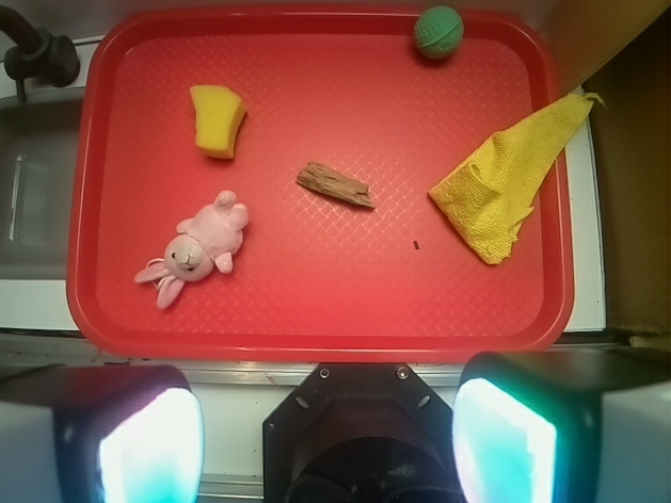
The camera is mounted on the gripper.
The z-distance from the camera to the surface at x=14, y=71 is 294mm.
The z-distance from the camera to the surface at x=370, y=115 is 309mm.
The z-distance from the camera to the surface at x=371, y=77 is 312mm.
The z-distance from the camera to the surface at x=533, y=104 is 310mm.
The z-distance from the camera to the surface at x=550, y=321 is 285mm.
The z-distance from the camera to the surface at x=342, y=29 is 312mm.
